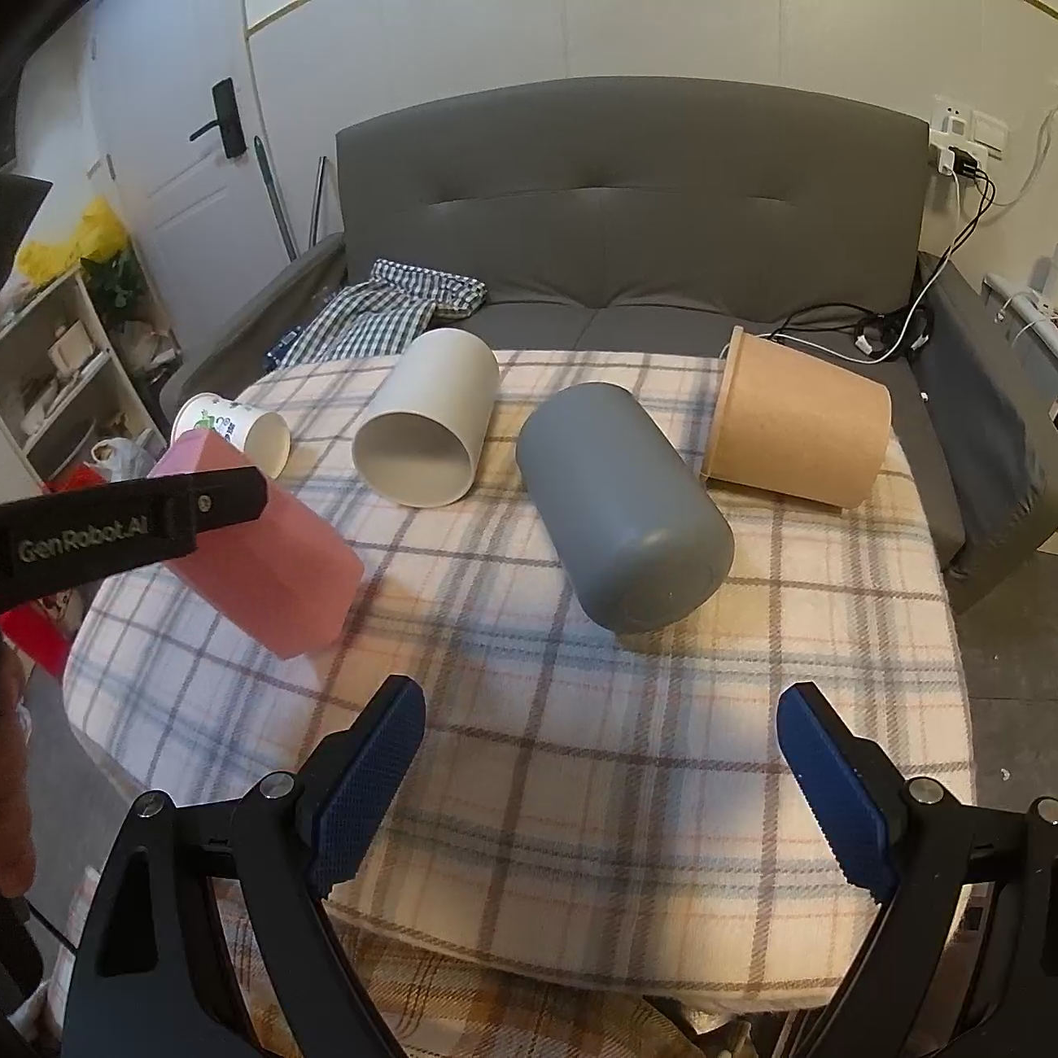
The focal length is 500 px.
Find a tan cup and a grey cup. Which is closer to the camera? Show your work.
Tan cup: at (804, 427), depth ≈ 22.0 cm
Grey cup: at (641, 538), depth ≈ 18.3 cm
Depths: 18.3 < 22.0
Answer: grey cup
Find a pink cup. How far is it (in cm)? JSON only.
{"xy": [279, 574], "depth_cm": 16.9}
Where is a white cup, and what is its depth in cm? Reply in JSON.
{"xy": [420, 439], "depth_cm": 28.7}
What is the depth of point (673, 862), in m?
0.162
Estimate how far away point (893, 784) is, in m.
0.070
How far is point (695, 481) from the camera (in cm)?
20.3
